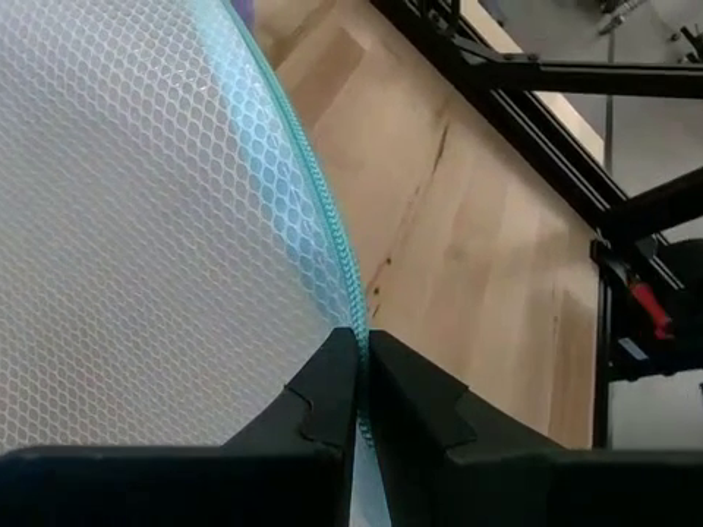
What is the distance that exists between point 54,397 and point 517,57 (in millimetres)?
455

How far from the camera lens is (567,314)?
438 mm

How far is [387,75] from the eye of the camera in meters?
0.409

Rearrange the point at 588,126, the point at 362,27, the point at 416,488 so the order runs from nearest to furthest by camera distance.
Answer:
the point at 416,488
the point at 362,27
the point at 588,126

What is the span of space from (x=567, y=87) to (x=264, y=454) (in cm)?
48.0

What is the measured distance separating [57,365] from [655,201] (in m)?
0.533

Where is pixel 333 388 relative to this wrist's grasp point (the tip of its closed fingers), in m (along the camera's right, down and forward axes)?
(-0.005, -0.001, -0.036)

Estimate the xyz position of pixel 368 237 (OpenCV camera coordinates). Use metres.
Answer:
(0.010, -0.017, 0.321)

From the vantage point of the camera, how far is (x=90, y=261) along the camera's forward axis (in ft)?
0.533

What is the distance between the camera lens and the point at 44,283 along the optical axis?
0.157 m

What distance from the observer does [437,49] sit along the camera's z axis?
45.3cm

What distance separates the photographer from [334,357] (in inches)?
3.41

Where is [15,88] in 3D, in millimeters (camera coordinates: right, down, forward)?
(-120, -63, 160)

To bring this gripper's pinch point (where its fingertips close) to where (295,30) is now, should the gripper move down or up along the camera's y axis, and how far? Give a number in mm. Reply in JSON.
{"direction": "up", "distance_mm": 196}

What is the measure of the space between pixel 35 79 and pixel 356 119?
9.27 inches

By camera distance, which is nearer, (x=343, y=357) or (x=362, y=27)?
(x=343, y=357)

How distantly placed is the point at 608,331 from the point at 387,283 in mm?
279

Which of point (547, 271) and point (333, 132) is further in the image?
point (547, 271)

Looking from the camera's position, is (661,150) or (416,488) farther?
(661,150)

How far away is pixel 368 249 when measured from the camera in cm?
31.7

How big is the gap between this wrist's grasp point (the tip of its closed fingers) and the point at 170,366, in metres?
0.093

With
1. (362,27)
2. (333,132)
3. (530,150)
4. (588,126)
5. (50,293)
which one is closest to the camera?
(50,293)

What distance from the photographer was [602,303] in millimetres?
485

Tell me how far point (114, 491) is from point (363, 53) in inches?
16.35

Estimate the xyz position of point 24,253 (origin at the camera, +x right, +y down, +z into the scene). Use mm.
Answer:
(-114, -3, 156)

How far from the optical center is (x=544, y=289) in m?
0.430

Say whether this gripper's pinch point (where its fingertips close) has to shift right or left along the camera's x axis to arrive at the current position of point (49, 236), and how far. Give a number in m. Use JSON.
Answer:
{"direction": "left", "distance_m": 0.109}
